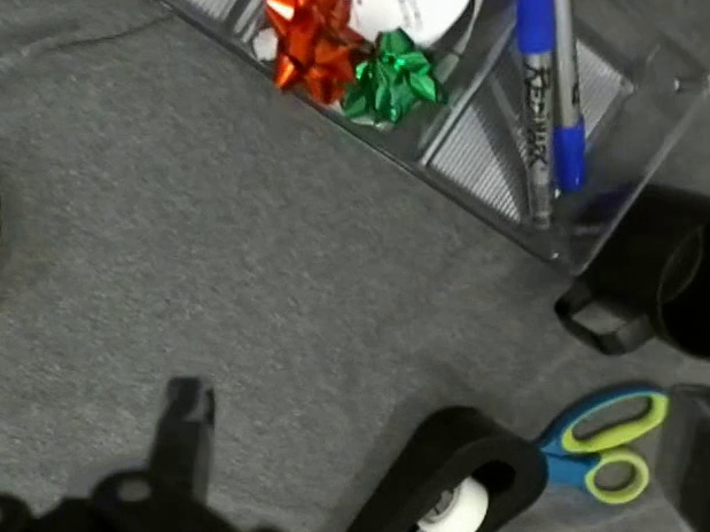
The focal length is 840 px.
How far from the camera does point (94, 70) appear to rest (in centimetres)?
44.3

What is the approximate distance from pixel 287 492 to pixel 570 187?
0.837 ft

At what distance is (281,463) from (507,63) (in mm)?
272

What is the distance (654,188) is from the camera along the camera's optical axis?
0.484m

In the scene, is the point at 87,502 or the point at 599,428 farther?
the point at 599,428

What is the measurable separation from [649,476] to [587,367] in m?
0.103

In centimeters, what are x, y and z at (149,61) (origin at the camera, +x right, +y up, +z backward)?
(-11.0, 10.9, -44.9)

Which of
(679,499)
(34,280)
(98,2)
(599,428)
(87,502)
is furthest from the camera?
(599,428)

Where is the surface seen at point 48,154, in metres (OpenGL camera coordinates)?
(-0.165, 0.060, -0.448)

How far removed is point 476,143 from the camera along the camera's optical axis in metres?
0.499

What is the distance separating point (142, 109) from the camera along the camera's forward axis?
0.454 meters

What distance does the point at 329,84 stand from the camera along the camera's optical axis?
419mm

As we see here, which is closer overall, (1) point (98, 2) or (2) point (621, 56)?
(1) point (98, 2)

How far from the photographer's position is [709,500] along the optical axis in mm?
147

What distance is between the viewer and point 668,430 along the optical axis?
0.164 m

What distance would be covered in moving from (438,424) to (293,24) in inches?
10.21

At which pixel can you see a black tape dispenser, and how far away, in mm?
(459, 478), 490 mm

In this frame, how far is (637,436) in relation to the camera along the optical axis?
1.869ft
